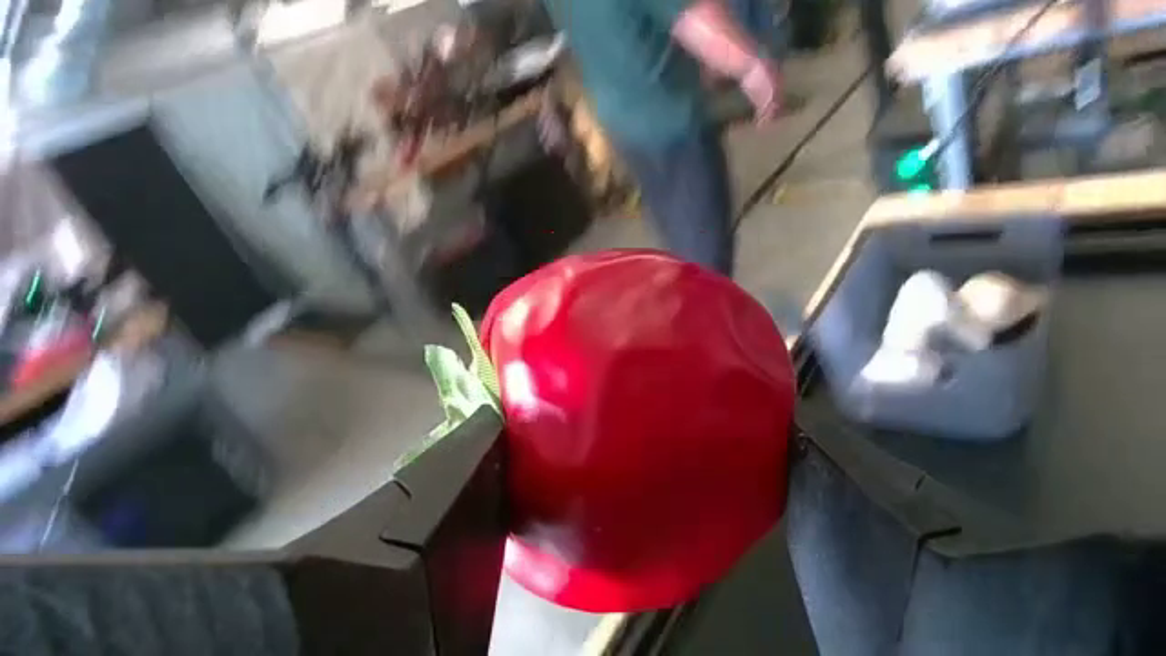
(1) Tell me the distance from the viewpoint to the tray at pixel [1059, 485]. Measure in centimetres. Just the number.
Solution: 35.2
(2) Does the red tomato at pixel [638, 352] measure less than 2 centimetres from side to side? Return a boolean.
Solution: False
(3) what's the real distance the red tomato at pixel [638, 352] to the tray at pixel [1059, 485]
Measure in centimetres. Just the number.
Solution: 39.2
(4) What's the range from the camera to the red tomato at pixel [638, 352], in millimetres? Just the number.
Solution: 90
